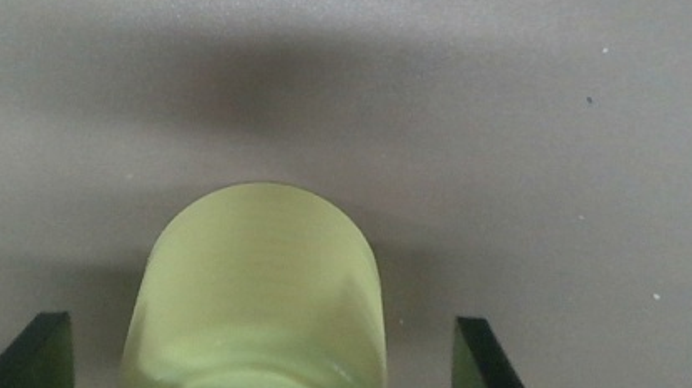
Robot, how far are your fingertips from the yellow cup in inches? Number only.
1.8
